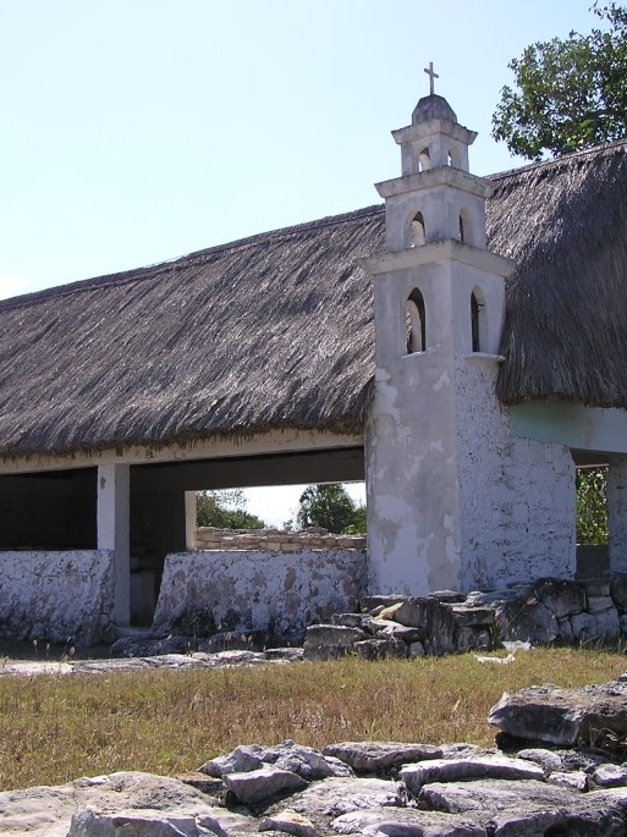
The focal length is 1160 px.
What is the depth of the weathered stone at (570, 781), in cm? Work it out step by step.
Edges: (549, 773), (589, 784)
Actual span ≈ 15.7 cm
Span in the image = sqrt((589 - 549)^2 + (784 - 773)^2) = 41 px
Distance from the camera = focal length * actual span / span in the image = 1160 * 15.7 / 41 = 444.2 cm
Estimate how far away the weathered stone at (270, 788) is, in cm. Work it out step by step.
Edges: (228, 795), (305, 779)
Actual span ≈ 27.1 cm
Span in the image = sqrt((305 - 228)^2 + (795 - 779)^2) = 79 px
Distance from the camera = focal length * actual span / span in the image = 1160 * 27.1 / 79 = 397.9 cm
